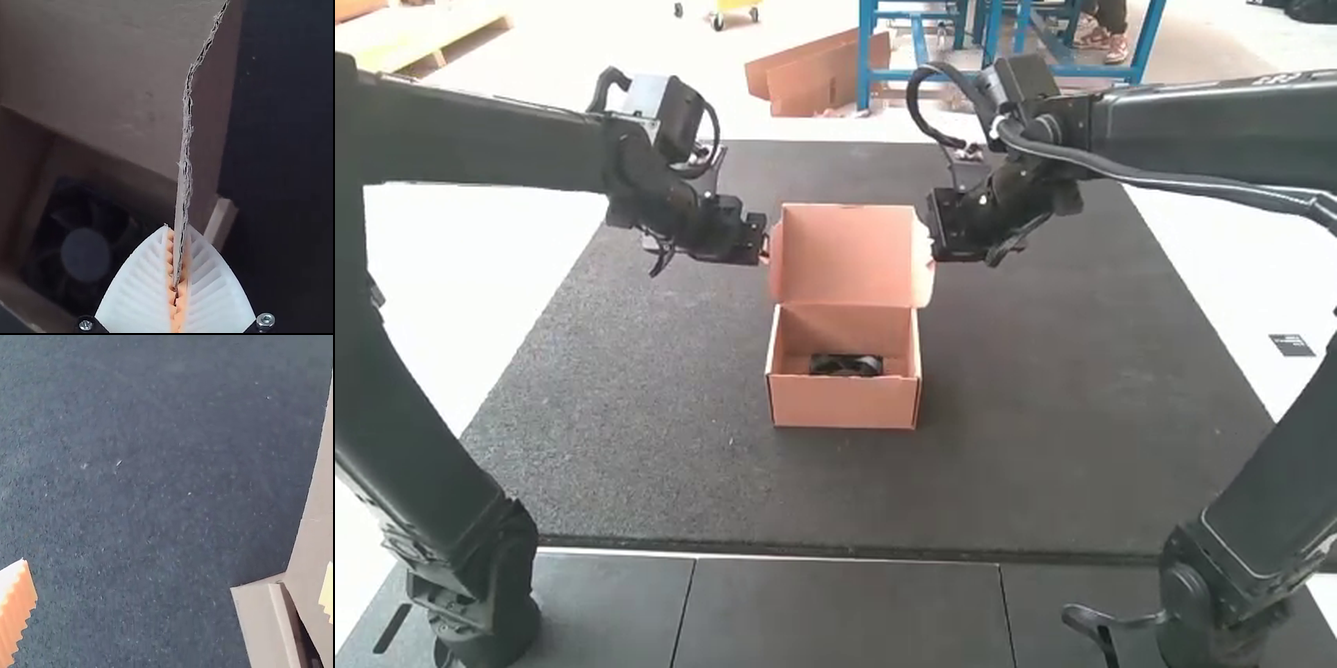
- range to the surface at 215,531 (metres): 0.27
- depth to the surface at 229,478 (metres): 0.28
- the surface at 267,656 compared to the surface at 289,543, nearer: surface at 267,656
- farther-by the surface at 134,387 vs the surface at 100,581 (metres): 0.04
- measured depth of the surface at 280,389 (metres): 0.31
